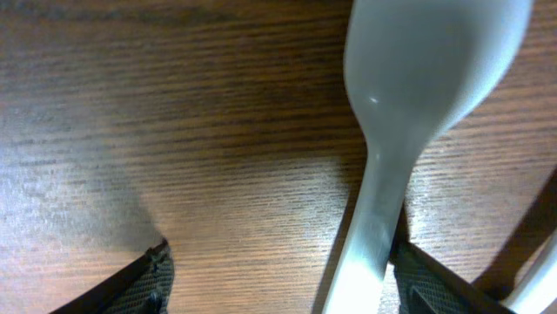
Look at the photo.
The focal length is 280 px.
In terms of distance to the camera, between the point at (283,108) and the point at (463,265) the larger belongs to the point at (463,265).
Measured from the camera, the point at (518,235) is 3.6 in away.
The camera depth at the point at (235,158) is 3.1 in.
Looking through the camera, the point at (363,257) is about 3.6 in away.
